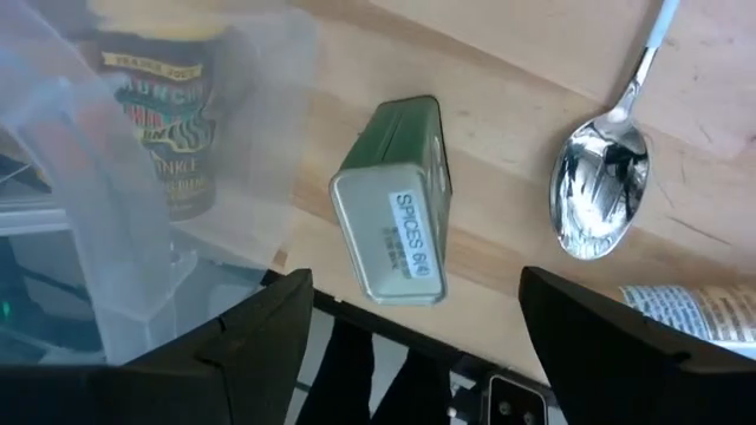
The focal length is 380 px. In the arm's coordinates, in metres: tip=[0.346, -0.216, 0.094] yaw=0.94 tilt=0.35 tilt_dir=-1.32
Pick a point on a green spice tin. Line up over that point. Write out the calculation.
Green spice tin: pixel (396, 218)
Where the gripper would land: (428, 229)
Error right in the image ≈ -0.011 m
Error up in the image ≈ 0.003 m
Image right, in the arm's axes = (cos(yaw), sin(yaw)) = (cos(0.94), sin(0.94)) = (0.590, 0.808)
Image up, in the arm's axes = (-sin(yaw), cos(yaw)) = (-0.808, 0.590)
Move = error right × image right + error up × image up = -0.011 × (0.590, 0.808) + 0.003 × (-0.808, 0.590) = (-0.009, -0.007) m
New position = tip + move = (0.346, -0.216) + (-0.009, -0.007) = (0.337, -0.223) m
Distance to move = √((-0.009)² + (-0.007)²) = 0.011 m
Lined up to begin with (within 0.02 m)? 0.011 < 0.02, so yes
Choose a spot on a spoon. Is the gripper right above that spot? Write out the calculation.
Spoon: pixel (603, 188)
Where the gripper would land: (428, 229)
Error right in the image ≈ 0.070 m
Error up in the image ≈ -0.007 m (measured parallel to the ground, though from here the point appears above the landing spot)
Image right, in the arm's axes = (cos(yaw), sin(yaw)) = (cos(0.94), sin(0.94)) = (0.590, 0.808)
Image up, in the arm's axes = (-sin(yaw), cos(yaw)) = (-0.808, 0.590)
Move = error right × image right + error up × image up = 0.070 × (0.590, 0.808) + (-0.007) × (-0.808, 0.590) = (0.047, 0.052) m
New position = tip + move = (0.346, -0.216) + (0.047, 0.052) = (0.393, -0.164) m
Distance to move = √(0.047² + 0.052²) = 0.070 m
Lined up (within 0.02 m)? 0.070 ≥ 0.02, so no
